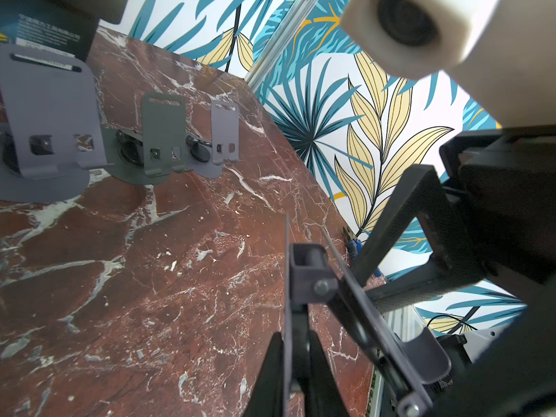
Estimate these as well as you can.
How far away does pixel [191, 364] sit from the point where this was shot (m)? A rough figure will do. Around 0.23m.
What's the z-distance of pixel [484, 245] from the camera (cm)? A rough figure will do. I'd say 11cm.
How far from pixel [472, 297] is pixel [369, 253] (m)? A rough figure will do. roughly 0.70m
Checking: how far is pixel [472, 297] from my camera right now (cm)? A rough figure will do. Depth: 58cm.
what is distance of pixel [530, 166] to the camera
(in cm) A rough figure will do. Looks like 7cm.
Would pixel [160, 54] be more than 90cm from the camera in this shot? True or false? False
